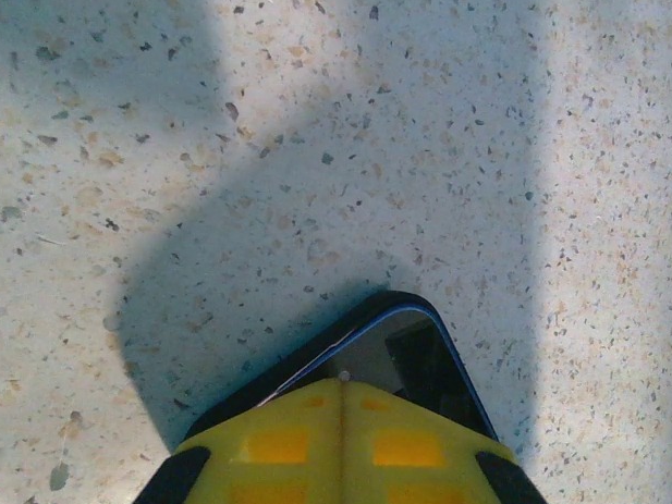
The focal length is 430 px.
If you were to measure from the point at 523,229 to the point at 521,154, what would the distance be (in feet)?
0.081

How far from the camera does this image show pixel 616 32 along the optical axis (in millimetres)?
153

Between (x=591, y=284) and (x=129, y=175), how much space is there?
16.0cm

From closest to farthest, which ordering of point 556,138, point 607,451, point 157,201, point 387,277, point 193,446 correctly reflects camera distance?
1. point 193,446
2. point 157,201
3. point 387,277
4. point 556,138
5. point 607,451

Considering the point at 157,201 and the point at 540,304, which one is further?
the point at 540,304

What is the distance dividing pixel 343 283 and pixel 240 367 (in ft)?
0.110

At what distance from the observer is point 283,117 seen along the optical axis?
102mm

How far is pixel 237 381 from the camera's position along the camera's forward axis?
103 millimetres

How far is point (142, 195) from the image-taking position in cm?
9.0

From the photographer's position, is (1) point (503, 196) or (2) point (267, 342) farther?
(1) point (503, 196)

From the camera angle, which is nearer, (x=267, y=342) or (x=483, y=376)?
(x=267, y=342)

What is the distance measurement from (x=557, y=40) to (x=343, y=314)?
0.116 meters

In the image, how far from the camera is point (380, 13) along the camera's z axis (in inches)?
4.34

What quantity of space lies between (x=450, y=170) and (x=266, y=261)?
0.061m

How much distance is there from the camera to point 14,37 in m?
0.078

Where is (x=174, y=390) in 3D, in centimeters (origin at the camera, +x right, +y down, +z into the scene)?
(-3.7, 3.2, 9.6)

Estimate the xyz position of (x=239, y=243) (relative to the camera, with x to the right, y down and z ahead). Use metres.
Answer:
(-0.023, -0.002, 0.100)

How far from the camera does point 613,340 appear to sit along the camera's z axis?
0.170 metres

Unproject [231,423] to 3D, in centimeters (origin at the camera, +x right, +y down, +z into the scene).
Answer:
(-1.8, 2.9, 7.1)

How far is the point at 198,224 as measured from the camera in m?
0.095

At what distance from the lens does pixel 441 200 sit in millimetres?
125

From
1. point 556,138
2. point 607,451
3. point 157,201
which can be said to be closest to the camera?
point 157,201

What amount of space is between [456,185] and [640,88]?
9.9 centimetres
